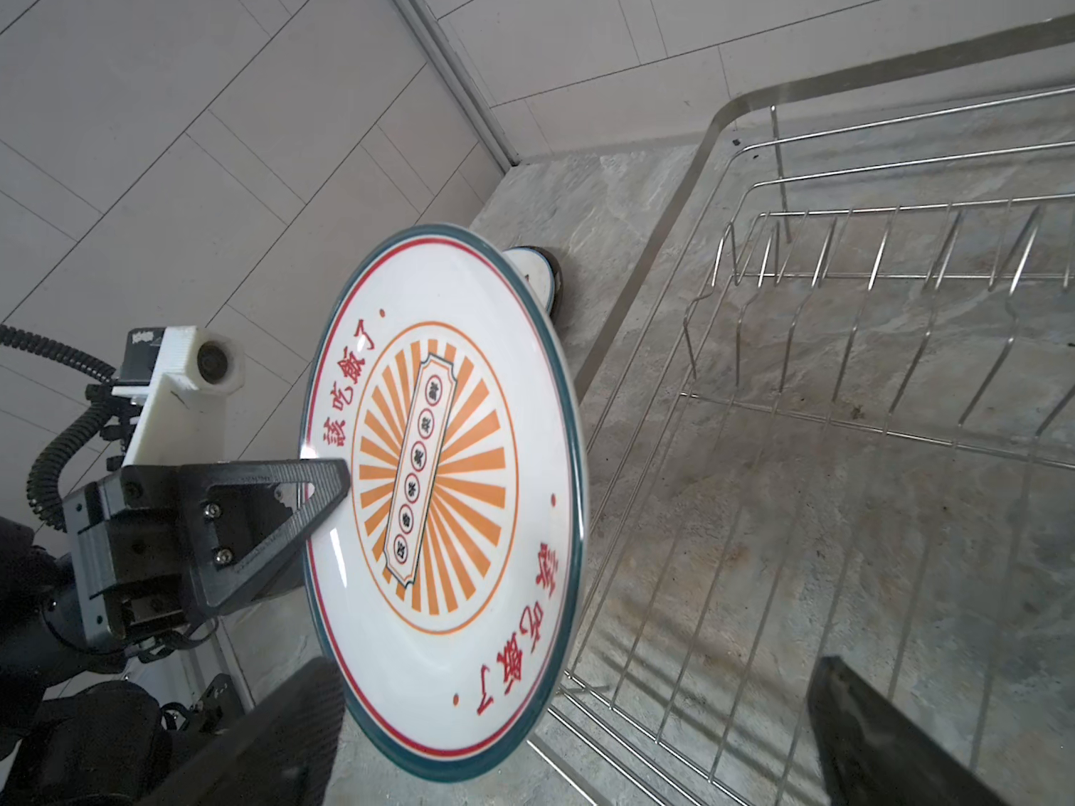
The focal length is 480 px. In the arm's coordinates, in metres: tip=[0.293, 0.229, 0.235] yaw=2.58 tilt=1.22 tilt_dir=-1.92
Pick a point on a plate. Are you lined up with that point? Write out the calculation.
Plate: pixel (442, 558)
Spot straight below the gripper: (769, 775)
Gap right in the picture ≈ -0.068 m
Gap up in the picture ≈ 0.053 m
Picture right, in the arm's axes = (cos(yaw), sin(yaw)) = (cos(2.58), sin(2.58)) = (-0.846, 0.533)
Picture up, in the arm's axes = (-sin(yaw), cos(yaw)) = (-0.533, -0.846)
Move = gap right * picture right + gap up * picture up = -0.068 * (-0.846, 0.533) + 0.053 * (-0.533, -0.846) = (0.029, -0.081) m
Target = tip + move = (0.293, 0.229) + (0.029, -0.081) = (0.322, 0.148) m
Distance to move = sqrt(0.029^2 + (-0.081)^2) = 0.086 m
Lined up (within 0.02 m)? 0.086 >= 0.02, so no
